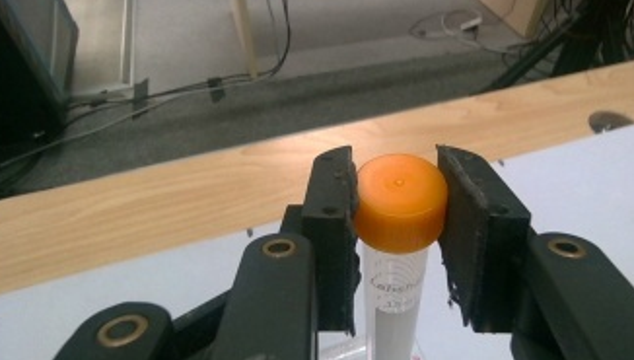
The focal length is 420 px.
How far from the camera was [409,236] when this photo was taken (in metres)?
0.09

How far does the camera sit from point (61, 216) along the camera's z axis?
0.33 meters

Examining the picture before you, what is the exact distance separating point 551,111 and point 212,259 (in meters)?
0.34

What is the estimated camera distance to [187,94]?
1520 millimetres

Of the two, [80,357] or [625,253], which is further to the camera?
[625,253]

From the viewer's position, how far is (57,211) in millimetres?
334

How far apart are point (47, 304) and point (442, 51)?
5.481ft

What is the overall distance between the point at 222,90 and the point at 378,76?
0.57 meters

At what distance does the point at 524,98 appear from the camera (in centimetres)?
41.0

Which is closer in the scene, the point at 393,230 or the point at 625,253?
the point at 393,230

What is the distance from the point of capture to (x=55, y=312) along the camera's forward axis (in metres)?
0.26

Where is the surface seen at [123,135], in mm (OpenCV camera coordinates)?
(-606, -141, 1381)

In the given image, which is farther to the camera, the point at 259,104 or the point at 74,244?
the point at 259,104

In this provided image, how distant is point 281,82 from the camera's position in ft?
5.08

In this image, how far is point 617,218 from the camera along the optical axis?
284mm

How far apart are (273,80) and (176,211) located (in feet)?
4.24

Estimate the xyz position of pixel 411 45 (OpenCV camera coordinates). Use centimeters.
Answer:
(38.9, -55.1, 170.1)
